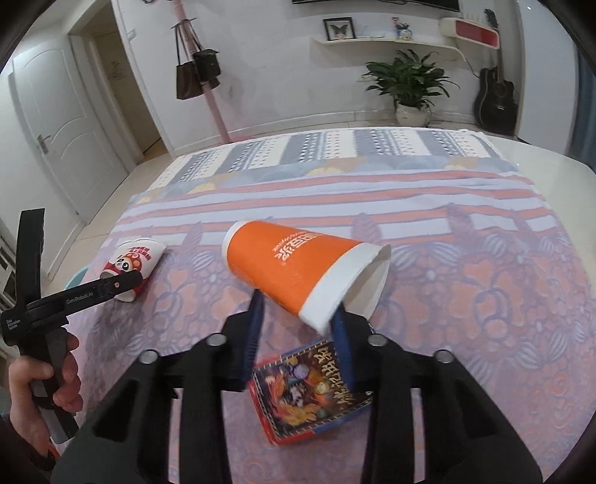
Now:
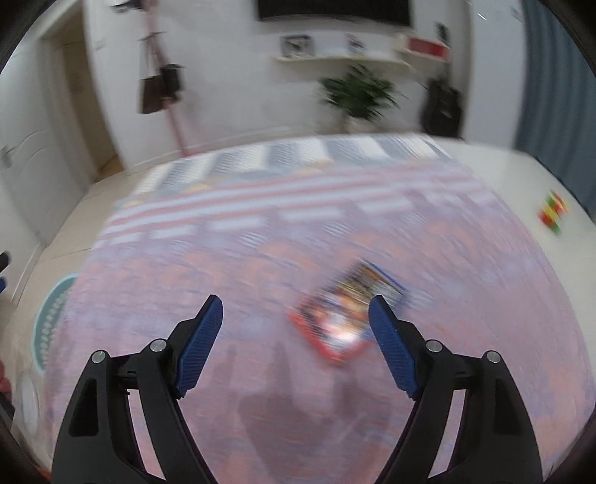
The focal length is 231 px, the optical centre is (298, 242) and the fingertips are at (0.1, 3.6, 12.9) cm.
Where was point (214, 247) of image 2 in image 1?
[200, 264]
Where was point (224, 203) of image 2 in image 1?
[223, 210]
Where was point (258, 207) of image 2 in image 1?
[256, 218]
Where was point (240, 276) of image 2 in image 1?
[215, 308]
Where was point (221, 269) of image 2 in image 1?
[199, 295]
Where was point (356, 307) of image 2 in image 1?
[326, 389]
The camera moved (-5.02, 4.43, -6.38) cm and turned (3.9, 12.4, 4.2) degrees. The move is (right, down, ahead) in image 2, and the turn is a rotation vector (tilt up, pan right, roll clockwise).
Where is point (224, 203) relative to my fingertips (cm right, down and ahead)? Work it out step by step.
In image 1: (223, 210)
Lens distortion: small
Corrected for the turn = (223, 210) rotated by (-3.9, -12.4, -4.2) degrees = (161, 232)
Disparity in x = 161 − 224 = -63 px
Pixels from centre = 161 − 298 = -137 px
Depth = (focal length × move right − pixels from centre × move ahead) ÷ disparity = (231 × (-5.02) − (-137) × (-6.38)) ÷ (-63) = (-1159.62 − 874.06) ÷ (-63) = -2033.68 ÷ (-63) = 32.3 cm
Right of the camera ≈ -10.8 cm
Down from the camera ≈ -5.6 cm
From the fingertips = (right, down, depth) − fingertips = (-10.8, -5.6, 32.3) − (0.1, 3.6, 12.9) = (-10.9, -9.2, 19.4) cm
Between the fingers? no
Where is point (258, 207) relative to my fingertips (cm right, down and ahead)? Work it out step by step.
In image 1: (256, 218)
Lens distortion: small
Corrected for the turn = (256, 218) rotated by (-3.9, -12.4, -4.2) degrees = (200, 238)
Disparity in x = 200 − 258 = -58 px
Pixels from centre = 200 − 298 = -98 px
Depth = (focal length × move right − pixels from centre × move ahead) ÷ disparity = (231 × (-5.02) − (-98) × (-6.38)) ÷ (-58) = (-1159.62 − 625.24) ÷ (-58) = -1784.86 ÷ (-58) = 30.8 cm
Right of the camera = (x − centre x) × depth ÷ focal length = (258 − 298) × 30.8 ÷ 231 = -5.3 cm
Down from the camera = (y − centre y) × depth ÷ focal length = (207 − 242) × 30.8 ÷ 231 = -4.7 cm
From the fingertips = (right, down, depth) − fingertips = (-5.3, -4.7, 30.8) − (0.1, 3.6, 12.9) = (-5.4, -8.3, 17.9) cm
Between the fingers? no
